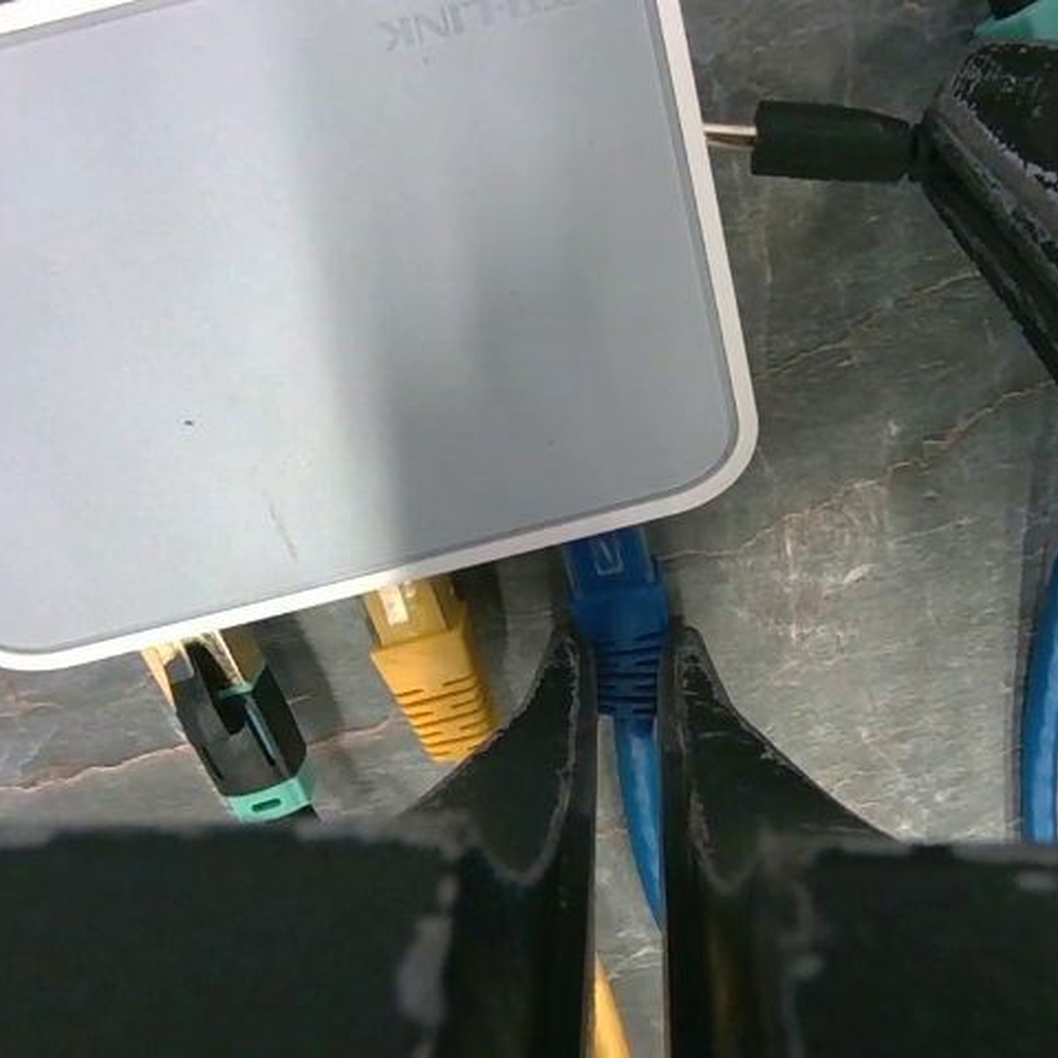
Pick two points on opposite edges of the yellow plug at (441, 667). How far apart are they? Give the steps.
True size ≈ 1.3 cm
Edge pixels: (386, 685), (475, 657)
Size in the image = √((475 − 386)² + (685 − 657)²) = 93 px
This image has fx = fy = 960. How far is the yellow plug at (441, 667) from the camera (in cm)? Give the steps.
Depth = focal length × true size ÷ size in the image = 960 × 1.3 ÷ 93 = 13.4 cm
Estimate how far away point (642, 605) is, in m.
0.14
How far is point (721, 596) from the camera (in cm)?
15.1
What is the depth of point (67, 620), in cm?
12.2
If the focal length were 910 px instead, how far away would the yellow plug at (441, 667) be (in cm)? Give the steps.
Depth = focal length × true size ÷ size in the image = 910 × 1.3 ÷ 93 = 12.7 cm
